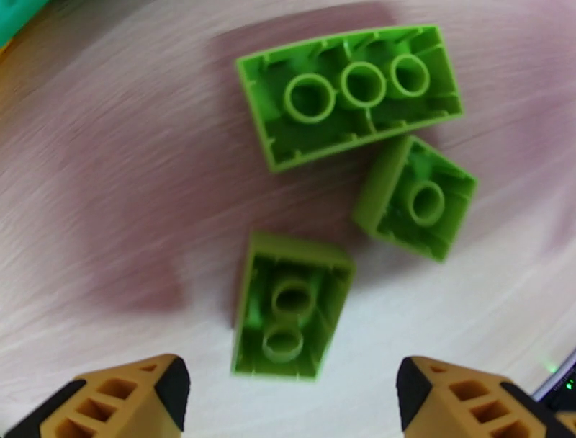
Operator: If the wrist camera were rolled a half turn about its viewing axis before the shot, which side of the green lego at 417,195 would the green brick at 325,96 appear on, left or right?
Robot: right
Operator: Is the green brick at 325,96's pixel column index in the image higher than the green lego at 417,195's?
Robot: no
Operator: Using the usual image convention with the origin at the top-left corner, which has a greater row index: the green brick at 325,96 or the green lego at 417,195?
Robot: the green lego
